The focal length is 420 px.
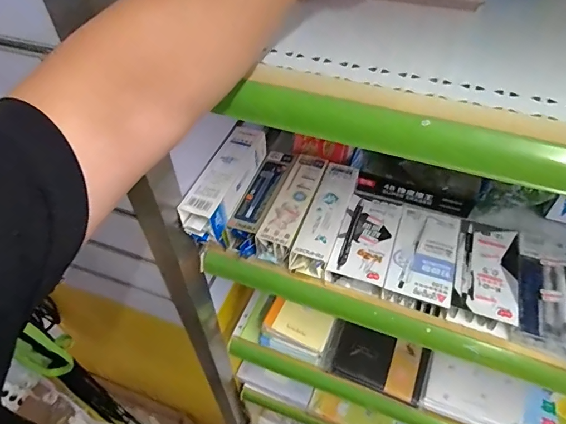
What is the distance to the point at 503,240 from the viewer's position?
1.758 feet

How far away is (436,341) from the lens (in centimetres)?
49.8

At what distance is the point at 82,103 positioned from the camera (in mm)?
230

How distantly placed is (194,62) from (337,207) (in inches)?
13.09

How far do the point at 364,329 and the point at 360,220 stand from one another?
262 mm

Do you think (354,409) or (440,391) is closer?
(440,391)

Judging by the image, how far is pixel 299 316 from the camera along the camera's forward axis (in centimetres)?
71.5

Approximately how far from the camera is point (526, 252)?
0.532 metres

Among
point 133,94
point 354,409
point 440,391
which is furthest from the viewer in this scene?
point 354,409

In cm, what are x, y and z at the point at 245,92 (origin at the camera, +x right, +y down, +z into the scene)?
(-3.0, -9.6, 33.6)

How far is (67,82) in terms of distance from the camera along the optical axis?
23.1 centimetres

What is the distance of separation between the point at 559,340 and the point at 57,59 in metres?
0.539

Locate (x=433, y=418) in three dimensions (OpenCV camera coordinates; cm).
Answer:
(23.3, 32.0, 64.5)

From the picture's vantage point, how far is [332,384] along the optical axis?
2.346ft

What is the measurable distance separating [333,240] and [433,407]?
347 mm

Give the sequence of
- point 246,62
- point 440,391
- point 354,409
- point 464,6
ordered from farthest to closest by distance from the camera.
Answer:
point 354,409 → point 440,391 → point 464,6 → point 246,62

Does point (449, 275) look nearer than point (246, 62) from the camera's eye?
No

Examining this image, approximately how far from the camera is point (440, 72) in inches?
13.68

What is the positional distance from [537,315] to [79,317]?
94.9 cm

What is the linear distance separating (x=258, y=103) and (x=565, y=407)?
0.716 meters

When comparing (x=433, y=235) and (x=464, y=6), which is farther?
(x=433, y=235)

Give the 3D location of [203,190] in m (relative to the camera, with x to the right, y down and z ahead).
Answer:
(-0.101, -0.028, 0.530)

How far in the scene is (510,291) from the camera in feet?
1.609
